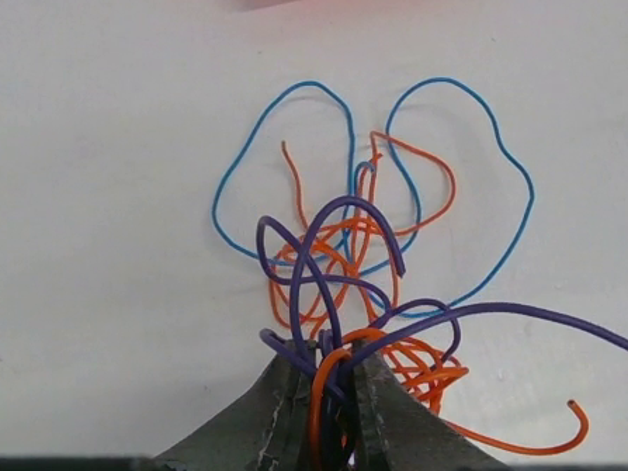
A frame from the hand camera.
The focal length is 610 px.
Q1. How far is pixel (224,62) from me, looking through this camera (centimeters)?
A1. About 30.6 cm

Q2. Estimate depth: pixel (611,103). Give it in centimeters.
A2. About 30.4 cm

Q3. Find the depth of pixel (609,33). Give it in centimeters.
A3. About 31.6 cm

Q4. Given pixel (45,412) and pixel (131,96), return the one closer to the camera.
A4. Pixel (45,412)

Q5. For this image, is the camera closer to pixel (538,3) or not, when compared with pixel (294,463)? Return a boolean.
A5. False

